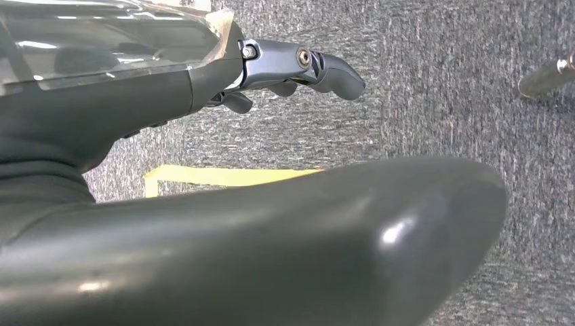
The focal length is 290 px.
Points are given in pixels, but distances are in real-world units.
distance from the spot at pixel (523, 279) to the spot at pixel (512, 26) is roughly 47.7 centimetres
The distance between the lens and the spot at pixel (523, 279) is 54.5 centimetres.
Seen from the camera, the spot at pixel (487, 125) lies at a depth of 55.7 centimetres.
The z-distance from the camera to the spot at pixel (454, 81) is 56.9 centimetres.
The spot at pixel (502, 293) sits 55.3 centimetres from the camera.
